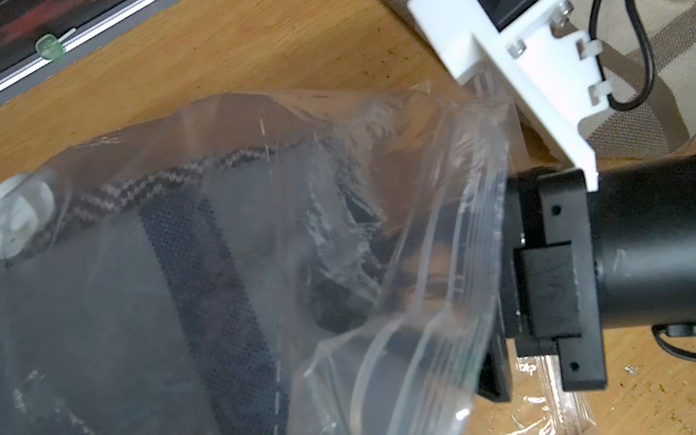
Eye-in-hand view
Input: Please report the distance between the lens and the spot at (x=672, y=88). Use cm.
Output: 35.4
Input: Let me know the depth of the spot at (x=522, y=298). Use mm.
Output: 136
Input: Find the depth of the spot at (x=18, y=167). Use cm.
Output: 41.6
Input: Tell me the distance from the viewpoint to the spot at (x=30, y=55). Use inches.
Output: 18.7
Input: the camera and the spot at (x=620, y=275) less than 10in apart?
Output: Yes.
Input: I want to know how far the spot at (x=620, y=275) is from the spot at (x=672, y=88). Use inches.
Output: 11.6
